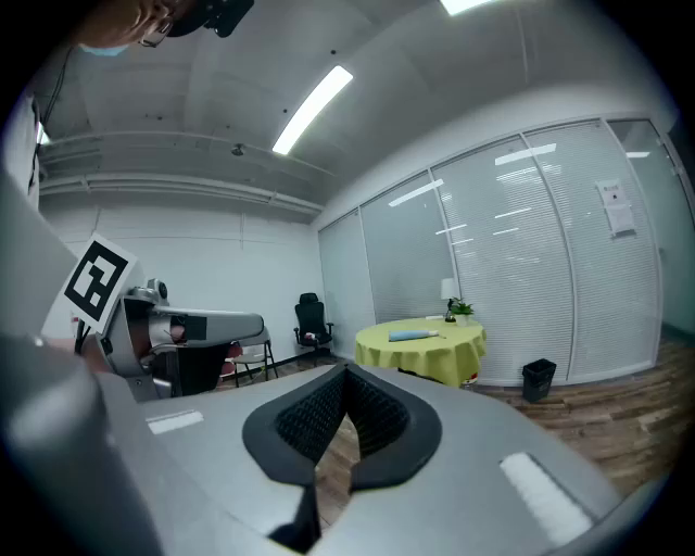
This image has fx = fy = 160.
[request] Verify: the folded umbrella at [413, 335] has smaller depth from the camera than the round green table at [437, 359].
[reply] no
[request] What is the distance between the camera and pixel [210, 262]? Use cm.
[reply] 206
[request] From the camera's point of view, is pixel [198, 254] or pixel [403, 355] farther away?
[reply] pixel [198, 254]
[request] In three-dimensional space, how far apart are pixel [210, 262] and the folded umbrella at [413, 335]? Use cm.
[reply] 280
